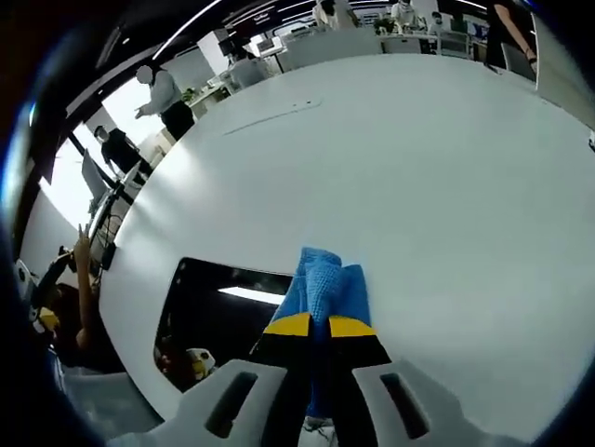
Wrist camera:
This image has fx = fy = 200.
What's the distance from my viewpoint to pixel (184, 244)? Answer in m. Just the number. 0.236
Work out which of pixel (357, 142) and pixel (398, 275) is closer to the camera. pixel (398, 275)
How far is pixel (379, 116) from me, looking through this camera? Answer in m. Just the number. 0.248
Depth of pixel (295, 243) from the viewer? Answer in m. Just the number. 0.175
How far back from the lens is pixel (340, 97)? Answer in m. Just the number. 0.328
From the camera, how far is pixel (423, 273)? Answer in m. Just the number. 0.123
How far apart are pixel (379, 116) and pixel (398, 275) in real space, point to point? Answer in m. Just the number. 0.238
